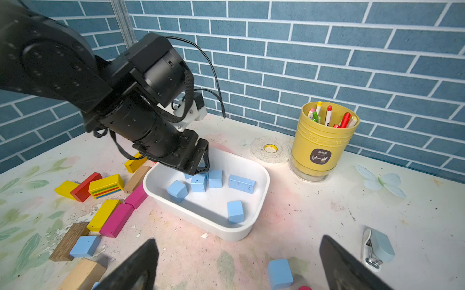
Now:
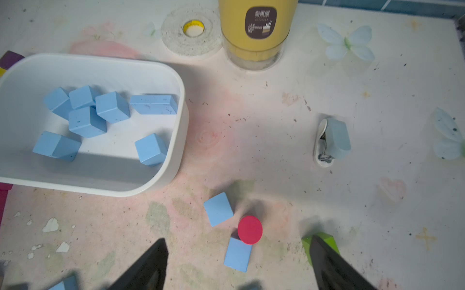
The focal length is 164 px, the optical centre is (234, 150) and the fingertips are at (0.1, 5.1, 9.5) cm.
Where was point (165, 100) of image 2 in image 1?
[250, 182]
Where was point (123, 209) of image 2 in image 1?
[202, 248]
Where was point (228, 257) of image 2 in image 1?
out of view
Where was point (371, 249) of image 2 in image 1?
out of view
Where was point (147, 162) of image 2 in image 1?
[231, 218]
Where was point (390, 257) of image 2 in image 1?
out of view
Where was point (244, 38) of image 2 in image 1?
[308, 161]
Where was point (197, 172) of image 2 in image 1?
[261, 239]
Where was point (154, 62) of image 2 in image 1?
[253, 161]
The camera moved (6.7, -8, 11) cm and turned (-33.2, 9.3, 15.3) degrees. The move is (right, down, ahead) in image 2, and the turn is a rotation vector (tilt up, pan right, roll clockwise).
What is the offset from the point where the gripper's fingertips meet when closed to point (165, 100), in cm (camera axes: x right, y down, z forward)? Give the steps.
In image 1: (250, 182)
Lens distortion: small
With the camera's turn undone = (250, 182) rotated by (33.2, -9.3, -15.3) degrees = (218, 82)
Parallax in x = 218 - 165 = 53 px
Pixels from centre = 218 - 234 = -16 px
Depth = (focal length * move right - pixels from centre * move ahead) / parallax = (164 * 6.7 - (-16) * 11) / 53 = (1098.8 - (-176)) / 53 = 1274.8 / 53 = 24.1 cm
Right of the camera: about -10.3 cm
Down from the camera: about -6.9 cm
From the fingertips = (right, down, depth) - fingertips = (-10.3, -6.9, 24.1) - (0.1, 5.1, 9.5) = (-10.4, -12.0, 14.6) cm
Between the fingers? no
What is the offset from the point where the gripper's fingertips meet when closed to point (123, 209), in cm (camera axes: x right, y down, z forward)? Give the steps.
In image 1: (202, 248)
Lens distortion: small
With the camera's turn undone = (202, 248) rotated by (33.2, -9.3, -15.3) degrees = (192, 153)
Parallax in x = 192 - 123 = 69 px
Pixels from centre = 192 - 234 = -42 px
Depth = (focal length * move right - pixels from centre * move ahead) / parallax = (164 * 6.7 - (-42) * 11) / 69 = (1098.8 - (-462)) / 69 = 1560.8 / 69 = 22.6 cm
Right of the camera: about -15.5 cm
Down from the camera: about 7.6 cm
From the fingertips = (right, down, depth) - fingertips = (-15.5, 7.6, 22.6) - (0.1, 5.1, 9.5) = (-15.6, 2.5, 13.1) cm
Between the fingers? no
